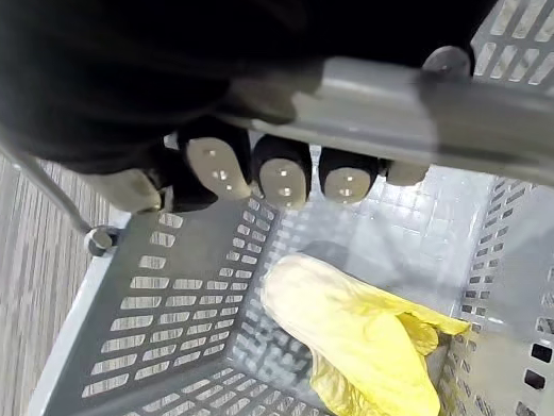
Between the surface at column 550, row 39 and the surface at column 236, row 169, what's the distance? 9.3 inches
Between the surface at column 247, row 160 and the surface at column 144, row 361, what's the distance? 8.8 inches
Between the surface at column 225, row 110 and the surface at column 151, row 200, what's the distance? 1.5 inches
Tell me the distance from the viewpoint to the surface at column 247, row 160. 3.3 inches
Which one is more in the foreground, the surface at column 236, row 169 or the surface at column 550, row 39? the surface at column 236, row 169
